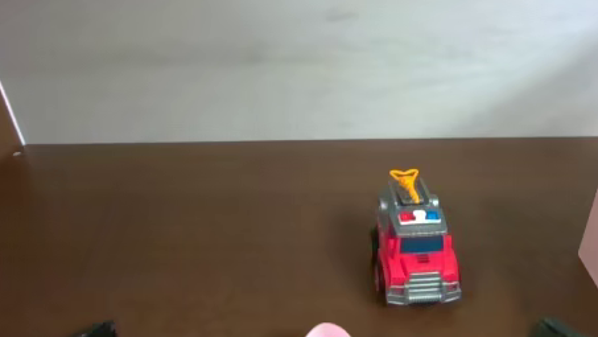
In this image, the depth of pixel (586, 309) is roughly 30.3 centimeters.
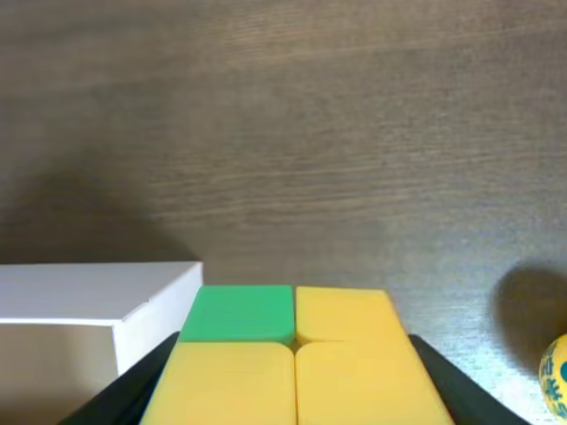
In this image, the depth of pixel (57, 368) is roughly 29.5 centimeters.
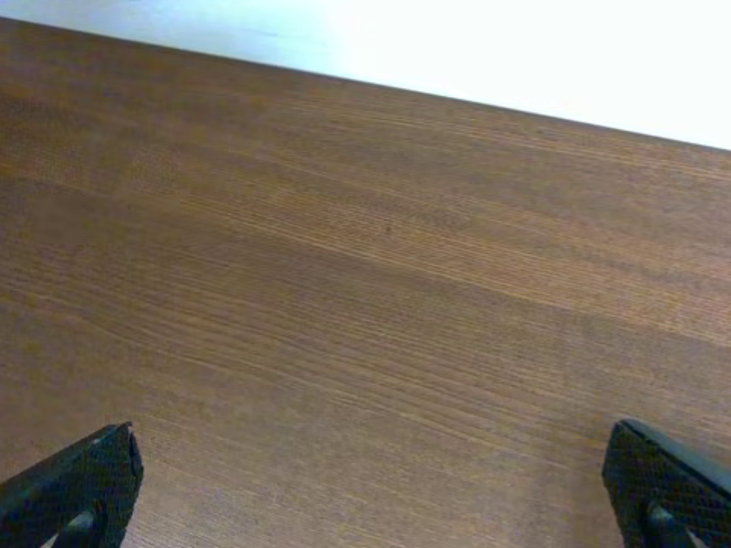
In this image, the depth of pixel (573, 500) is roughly 31.0 centimeters.
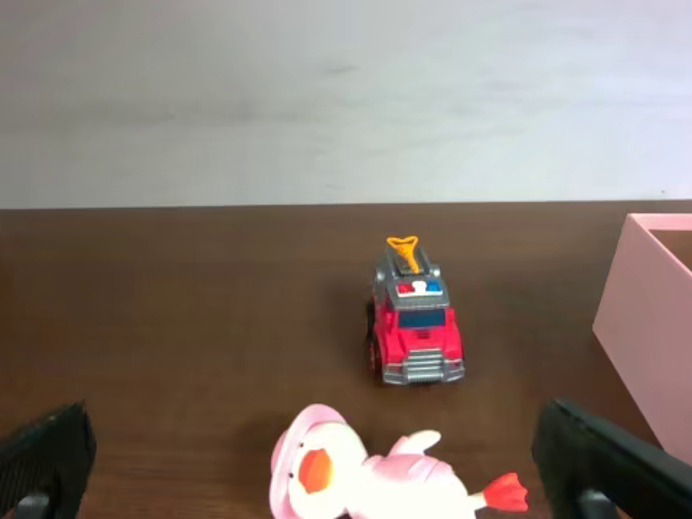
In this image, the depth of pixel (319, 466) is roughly 22.9 centimeters.
